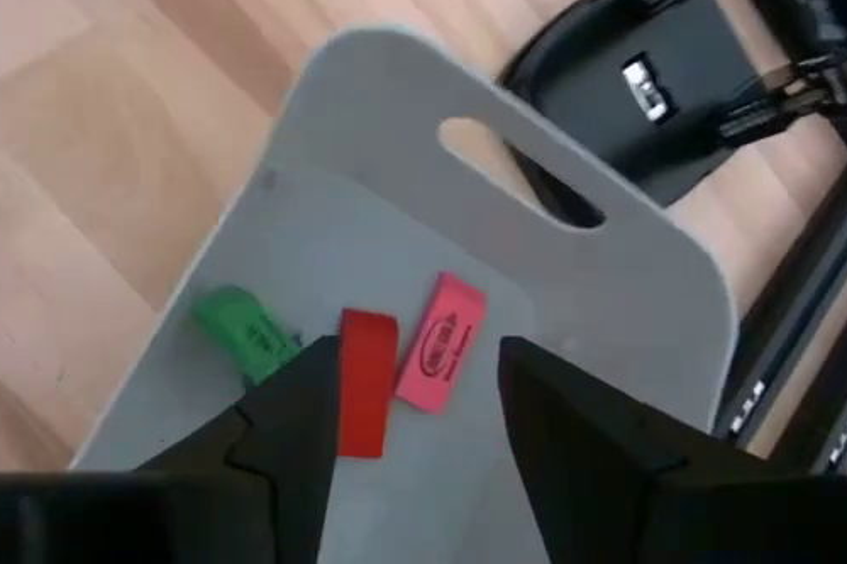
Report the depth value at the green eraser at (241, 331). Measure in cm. approximately 16.9 cm
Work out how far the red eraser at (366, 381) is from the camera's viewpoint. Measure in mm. approximately 185 mm
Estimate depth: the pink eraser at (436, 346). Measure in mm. approximately 204 mm
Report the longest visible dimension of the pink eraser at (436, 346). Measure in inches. approximately 2.0 in
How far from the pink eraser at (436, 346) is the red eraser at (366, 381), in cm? approximately 3.3 cm
